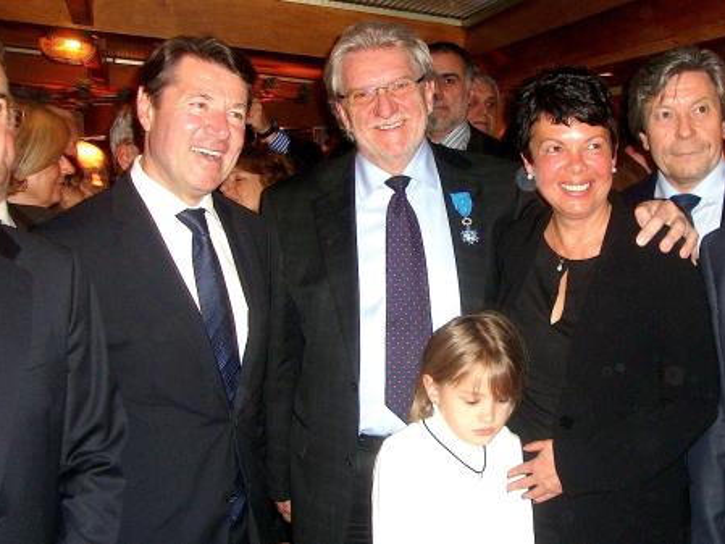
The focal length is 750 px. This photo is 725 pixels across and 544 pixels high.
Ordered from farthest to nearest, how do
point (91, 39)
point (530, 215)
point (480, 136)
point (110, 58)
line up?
point (110, 58)
point (91, 39)
point (480, 136)
point (530, 215)

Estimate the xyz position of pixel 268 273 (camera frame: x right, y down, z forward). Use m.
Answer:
(-0.31, 0.01, 2.50)

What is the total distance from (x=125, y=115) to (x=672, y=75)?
10.3ft

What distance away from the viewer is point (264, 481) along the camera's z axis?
95.4 inches

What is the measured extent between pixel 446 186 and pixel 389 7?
4.37m

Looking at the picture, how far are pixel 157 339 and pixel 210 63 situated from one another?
0.83 meters

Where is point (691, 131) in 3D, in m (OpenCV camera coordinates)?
(1.21, -0.52, 2.67)

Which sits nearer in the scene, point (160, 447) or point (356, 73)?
point (160, 447)

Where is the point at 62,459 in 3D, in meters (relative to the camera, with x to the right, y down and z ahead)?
(-0.72, 0.45, 1.84)

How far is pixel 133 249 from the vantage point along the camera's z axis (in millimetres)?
2110

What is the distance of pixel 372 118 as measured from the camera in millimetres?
2469

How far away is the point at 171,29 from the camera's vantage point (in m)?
5.96

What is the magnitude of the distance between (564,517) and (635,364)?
0.48 meters

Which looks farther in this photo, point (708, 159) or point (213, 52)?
point (708, 159)

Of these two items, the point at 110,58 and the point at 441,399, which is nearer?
the point at 441,399

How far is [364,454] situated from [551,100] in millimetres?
1230

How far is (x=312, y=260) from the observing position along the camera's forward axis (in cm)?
247

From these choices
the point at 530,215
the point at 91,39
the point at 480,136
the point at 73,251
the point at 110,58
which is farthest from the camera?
the point at 110,58

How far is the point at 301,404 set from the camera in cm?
248

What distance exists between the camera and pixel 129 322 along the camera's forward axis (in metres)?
2.05

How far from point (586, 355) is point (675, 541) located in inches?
23.7

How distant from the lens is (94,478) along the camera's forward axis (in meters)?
1.85

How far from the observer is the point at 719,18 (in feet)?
15.1
